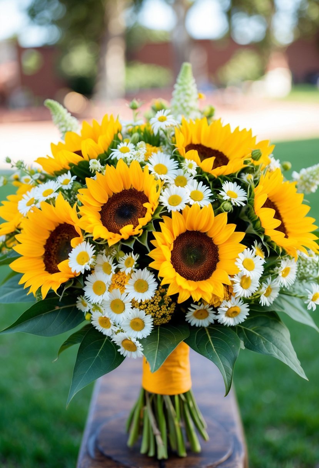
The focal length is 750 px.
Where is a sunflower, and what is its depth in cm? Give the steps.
Location: (47, 246)
Endpoints: (34, 294), (61, 194)
Size in pixels = √((61 − 34)² + (294 − 194)²) = 104 px
True size ≈ 12.6 cm
Depth = focal length × true size / size in pixels = 750 × 12.6 / 104 = 90.9 cm
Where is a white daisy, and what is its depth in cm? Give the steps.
Location: (117, 306)
Endpoints: (114, 289), (119, 324)
Size in pixels = √((119 − 114)² + (324 − 289)²) = 35 px
True size ≈ 4.2 cm
Depth = focal length × true size / size in pixels = 750 × 4.2 / 35 = 90.0 cm
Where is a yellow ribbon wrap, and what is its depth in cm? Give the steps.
Location: (169, 373)
Endpoints: (147, 390), (189, 358)
Size in pixels = √((189 − 147)² + (390 − 358)²) = 53 px
True size ≈ 7.5 cm
Depth = focal length × true size / size in pixels = 750 × 7.5 / 53 = 106.1 cm
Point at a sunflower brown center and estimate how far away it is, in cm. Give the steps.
Location: (58, 246)
Endpoints: (47, 271), (68, 224)
Size in pixels = √((68 − 47)² + (271 − 224)²) = 51 px
True size ≈ 6.4 cm
Depth = focal length × true size / size in pixels = 750 × 6.4 / 51 = 94.1 cm
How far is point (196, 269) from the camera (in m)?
0.887
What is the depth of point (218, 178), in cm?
92.5
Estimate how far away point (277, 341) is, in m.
0.944
